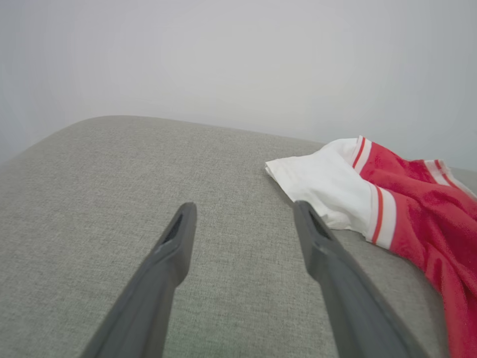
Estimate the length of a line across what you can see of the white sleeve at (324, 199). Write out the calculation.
Real size ≈ 7.8 cm
Edges: (311, 155), (334, 229)
Apparent size = √((334 − 311)² + (229 − 155)²) = 77 px
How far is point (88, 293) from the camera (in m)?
0.161
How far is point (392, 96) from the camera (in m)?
0.474
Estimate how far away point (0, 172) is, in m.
0.272
